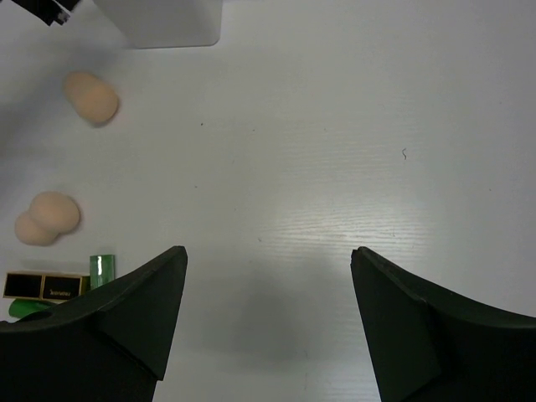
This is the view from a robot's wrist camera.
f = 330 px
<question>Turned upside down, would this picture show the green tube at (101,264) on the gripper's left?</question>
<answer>no</answer>
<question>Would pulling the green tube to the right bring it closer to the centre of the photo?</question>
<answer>yes</answer>
